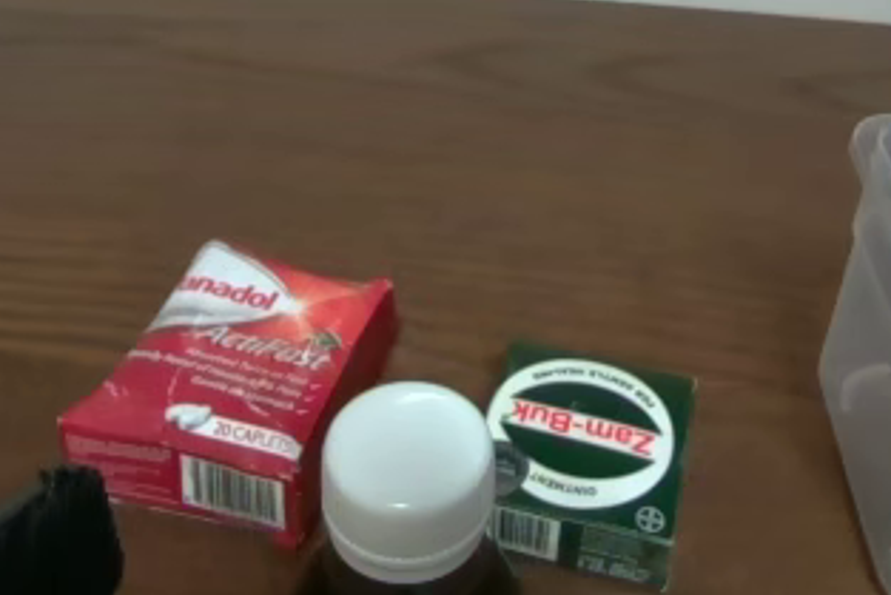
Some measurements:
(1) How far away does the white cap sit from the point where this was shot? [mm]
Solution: Approx. 159 mm.
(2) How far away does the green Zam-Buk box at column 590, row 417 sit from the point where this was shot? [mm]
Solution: Approx. 279 mm.
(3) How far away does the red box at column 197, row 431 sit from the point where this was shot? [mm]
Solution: Approx. 254 mm.
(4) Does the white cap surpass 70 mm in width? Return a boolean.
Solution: False
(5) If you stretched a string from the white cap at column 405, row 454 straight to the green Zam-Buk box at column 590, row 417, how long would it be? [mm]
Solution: Approx. 129 mm.
